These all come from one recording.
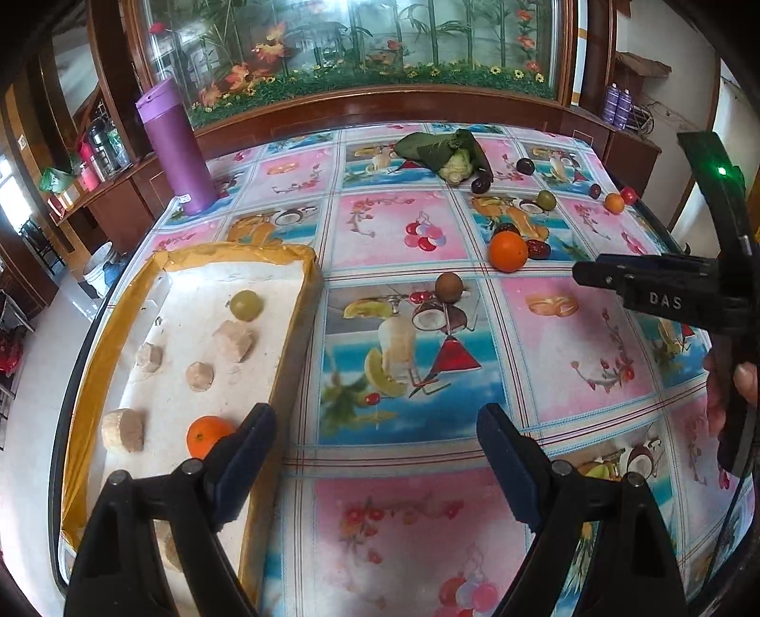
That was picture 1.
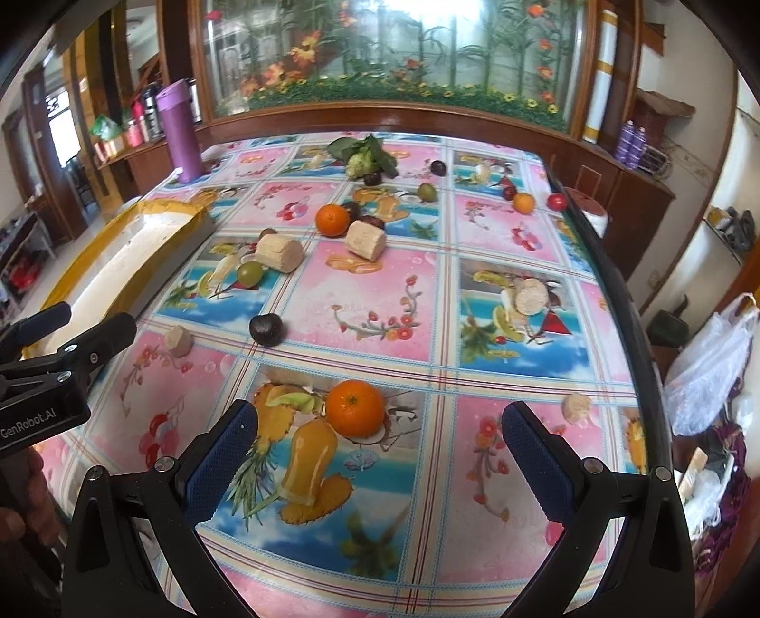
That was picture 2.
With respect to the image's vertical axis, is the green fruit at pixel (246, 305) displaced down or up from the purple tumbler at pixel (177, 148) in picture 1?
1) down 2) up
1
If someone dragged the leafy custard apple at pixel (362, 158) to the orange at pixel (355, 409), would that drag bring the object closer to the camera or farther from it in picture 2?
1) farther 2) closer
2
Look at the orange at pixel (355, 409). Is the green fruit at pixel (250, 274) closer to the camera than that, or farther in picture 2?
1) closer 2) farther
2
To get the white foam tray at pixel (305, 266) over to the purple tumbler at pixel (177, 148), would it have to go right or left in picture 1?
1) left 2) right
1
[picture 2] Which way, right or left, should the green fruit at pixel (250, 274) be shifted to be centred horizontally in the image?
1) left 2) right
2
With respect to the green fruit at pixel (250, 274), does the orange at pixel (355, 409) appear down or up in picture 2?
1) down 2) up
1
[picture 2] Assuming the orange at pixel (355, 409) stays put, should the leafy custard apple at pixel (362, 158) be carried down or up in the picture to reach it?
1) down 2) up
1
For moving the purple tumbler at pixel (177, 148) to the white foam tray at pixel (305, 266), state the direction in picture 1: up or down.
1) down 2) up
1
